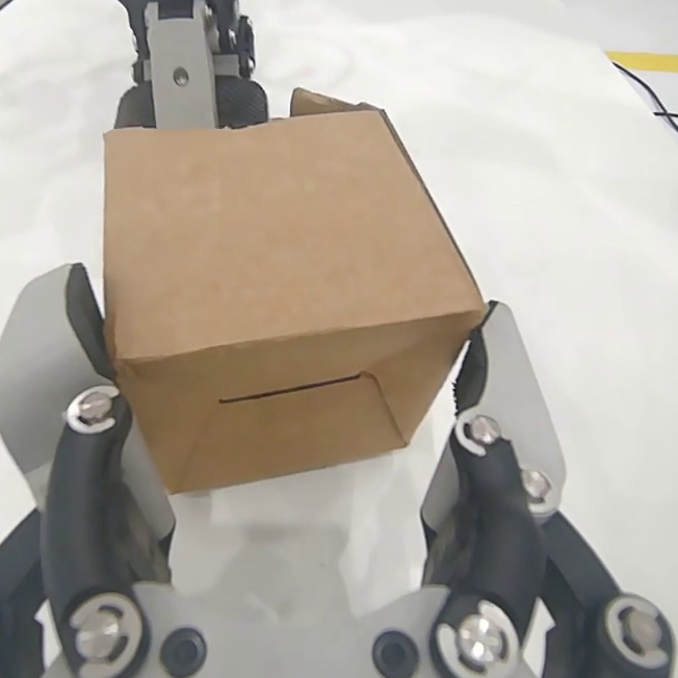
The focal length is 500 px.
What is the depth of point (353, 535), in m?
0.158
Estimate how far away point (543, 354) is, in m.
0.203
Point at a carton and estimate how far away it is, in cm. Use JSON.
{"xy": [260, 236], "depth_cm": 11.4}
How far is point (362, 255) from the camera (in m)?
0.112
